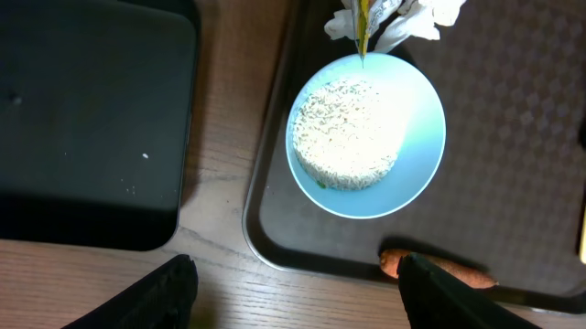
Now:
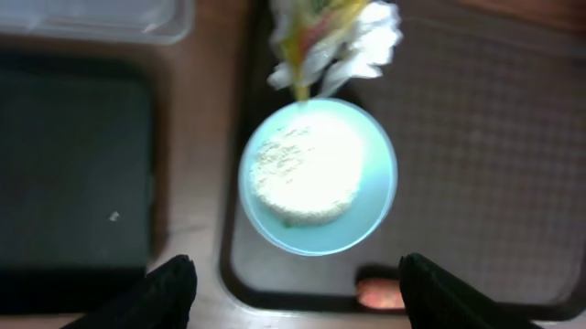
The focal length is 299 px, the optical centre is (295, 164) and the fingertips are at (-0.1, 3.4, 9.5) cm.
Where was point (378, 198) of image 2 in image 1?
[419, 169]
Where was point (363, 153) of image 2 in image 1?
[410, 121]
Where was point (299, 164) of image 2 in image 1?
[345, 123]
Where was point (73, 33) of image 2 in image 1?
out of view
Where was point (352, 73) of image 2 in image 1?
[413, 32]
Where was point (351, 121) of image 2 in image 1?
[407, 83]
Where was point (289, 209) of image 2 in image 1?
[327, 169]
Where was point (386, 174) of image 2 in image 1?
[432, 145]
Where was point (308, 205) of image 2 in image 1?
[345, 167]
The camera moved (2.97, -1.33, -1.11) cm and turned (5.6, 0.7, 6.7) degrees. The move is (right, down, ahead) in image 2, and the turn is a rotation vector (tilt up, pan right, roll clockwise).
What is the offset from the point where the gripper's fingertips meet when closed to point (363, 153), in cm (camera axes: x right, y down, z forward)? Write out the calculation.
Match in image 1: (410, 121)
Lens distortion: small
With the camera's turn undone = (410, 121) rotated by (-5.6, -0.7, -6.7) degrees = (401, 138)
Parallax in x = 401 - 363 = 38 px
Pixels from centre = 401 - 295 = 106 px
Depth = (focal length * move right - pixels from centre * move ahead) / parallax = (299 * 2.97 - 106 * (-1.11)) / 38 = (888.03 - (-117.66)) / 38 = 1005.69 / 38 = 26.5 cm
Right of the camera = (x - centre x) * depth / focal length = (363 - 295) * 26.5 / 299 = 6.0 cm
Down from the camera = (y - centre y) * depth / focal length = (153 - 164) * 26.5 / 299 = -1.0 cm
Offset = (right, down, depth) - fingertips = (6.0, -1.0, 26.5) - (-0.1, 3.4, 9.5) = (6.1, -4.4, 17.0) cm
Is that point where the fingertips would close? no
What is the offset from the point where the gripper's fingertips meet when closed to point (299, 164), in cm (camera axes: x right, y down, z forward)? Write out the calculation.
Match in image 1: (345, 123)
Lens distortion: small
With the camera's turn undone = (345, 123) rotated by (-5.6, -0.7, -6.7) degrees = (337, 147)
Parallax in x = 337 - 299 = 38 px
Pixels from centre = 337 - 295 = 42 px
Depth = (focal length * move right - pixels from centre * move ahead) / parallax = (299 * 2.97 - 42 * (-1.11)) / 38 = (888.03 - (-46.62)) / 38 = 934.65 / 38 = 24.6 cm
Right of the camera = (x - centre x) * depth / focal length = (299 - 295) * 24.6 / 299 = 0.3 cm
Down from the camera = (y - centre y) * depth / focal length = (164 - 164) * 24.6 / 299 = 0.0 cm
Offset = (right, down, depth) - fingertips = (0.3, 0.0, 24.6) - (-0.1, 3.4, 9.5) = (0.4, -3.4, 15.1) cm
Is that point where the fingertips would close? no
